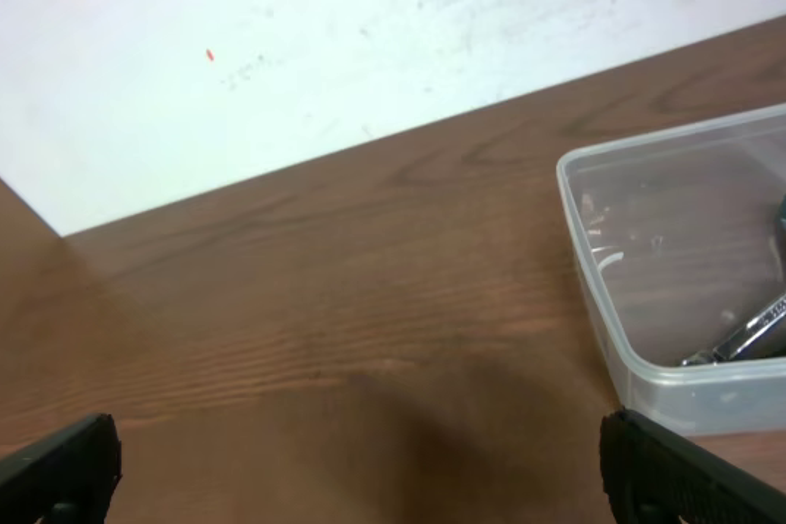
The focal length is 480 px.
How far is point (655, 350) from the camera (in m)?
0.329
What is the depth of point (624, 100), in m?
0.528
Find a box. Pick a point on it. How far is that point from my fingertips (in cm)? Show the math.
Where the fingertips would meet: pixel (366, 432), depth ≈ 9.5 cm
Box: pixel (675, 192), depth ≈ 36.5 cm
Ahead = object depth - fingertip depth = 36.5 - 9.5 = 27.0 cm
Right of the fingertips ≈ 23.6 cm
Down from the fingertips ≈ -8.9 cm
Total distance = sqrt(ahead^2 + right^2 + down^2) = sqrt(27.0^2 + 23.6^2 + (-8.9)^2) = 36.9 cm
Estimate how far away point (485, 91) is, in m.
0.588
